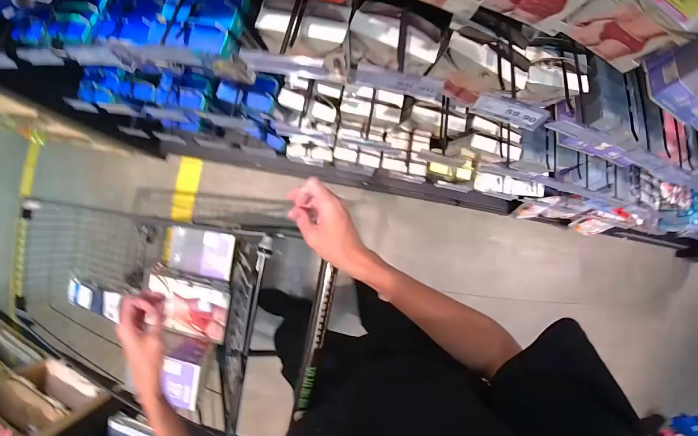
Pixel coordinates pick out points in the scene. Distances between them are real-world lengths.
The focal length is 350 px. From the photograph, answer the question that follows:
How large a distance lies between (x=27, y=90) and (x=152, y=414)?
1.107 meters

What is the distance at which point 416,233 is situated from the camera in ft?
4.568

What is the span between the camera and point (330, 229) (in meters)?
0.414

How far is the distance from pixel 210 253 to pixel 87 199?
3.466ft

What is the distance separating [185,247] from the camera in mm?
787

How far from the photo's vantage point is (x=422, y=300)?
411mm

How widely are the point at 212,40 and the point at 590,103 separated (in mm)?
614

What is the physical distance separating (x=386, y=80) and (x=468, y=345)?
0.332 meters

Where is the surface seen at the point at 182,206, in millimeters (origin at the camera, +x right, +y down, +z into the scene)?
(-701, -42, 1361)

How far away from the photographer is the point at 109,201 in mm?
1295

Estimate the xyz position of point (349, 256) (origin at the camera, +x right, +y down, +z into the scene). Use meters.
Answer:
(0.000, 0.045, 0.405)

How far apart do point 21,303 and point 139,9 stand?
86.6 cm

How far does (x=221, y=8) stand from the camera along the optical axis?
42.0 centimetres

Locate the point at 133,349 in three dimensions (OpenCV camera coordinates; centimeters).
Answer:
(-26.6, 17.5, 35.9)

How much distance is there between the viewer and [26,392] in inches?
33.33

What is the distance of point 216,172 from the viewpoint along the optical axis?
4.427 feet

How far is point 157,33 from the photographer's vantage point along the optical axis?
1.348ft
